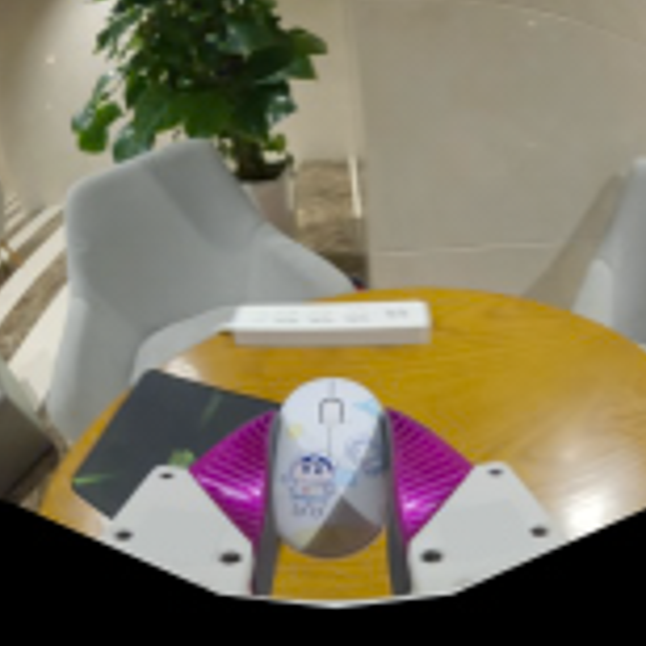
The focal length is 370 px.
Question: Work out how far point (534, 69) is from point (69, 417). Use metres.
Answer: 1.207 m

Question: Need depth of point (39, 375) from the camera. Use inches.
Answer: 59.1 in

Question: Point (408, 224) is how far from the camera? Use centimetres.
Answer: 85.1 cm

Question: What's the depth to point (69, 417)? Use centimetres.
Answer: 55.5 cm

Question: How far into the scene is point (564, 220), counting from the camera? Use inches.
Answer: 32.4 in

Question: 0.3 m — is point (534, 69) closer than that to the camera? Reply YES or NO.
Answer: NO

